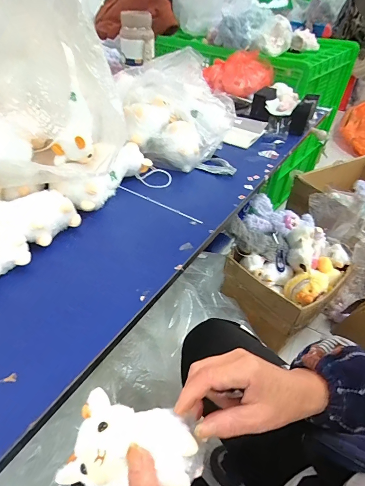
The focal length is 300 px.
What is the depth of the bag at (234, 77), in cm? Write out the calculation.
Edges: (202, 74), (273, 74)
Real span: about 21.8 cm
Span in pixels = 273 - 202 = 71 px
Distance from the camera = focal length * real span / span in pixels = 300 * 21.8 / 71 = 92.1 cm
